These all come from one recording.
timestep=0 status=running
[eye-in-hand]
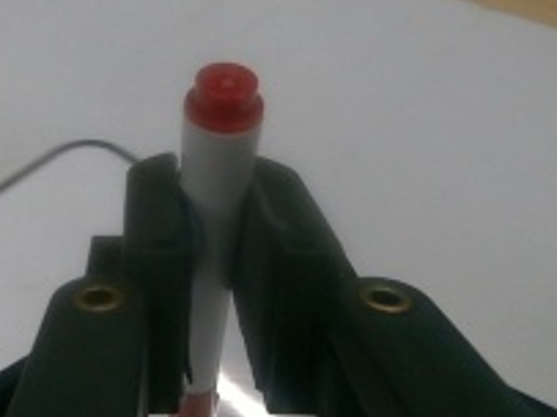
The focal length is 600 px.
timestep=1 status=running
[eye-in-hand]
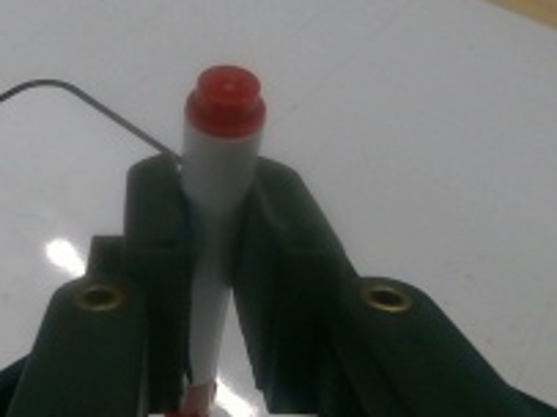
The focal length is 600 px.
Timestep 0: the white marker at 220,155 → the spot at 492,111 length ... 9.0 inches
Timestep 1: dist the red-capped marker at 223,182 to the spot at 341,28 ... 9.7 inches
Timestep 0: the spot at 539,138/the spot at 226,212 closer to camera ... The spot at 226,212
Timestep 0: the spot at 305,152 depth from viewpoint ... 10.1 inches
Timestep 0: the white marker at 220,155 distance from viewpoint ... 3.4 inches
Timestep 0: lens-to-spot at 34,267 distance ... 7.7 inches
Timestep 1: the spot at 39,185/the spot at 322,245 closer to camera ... The spot at 322,245
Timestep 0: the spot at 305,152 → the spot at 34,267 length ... 4.7 inches
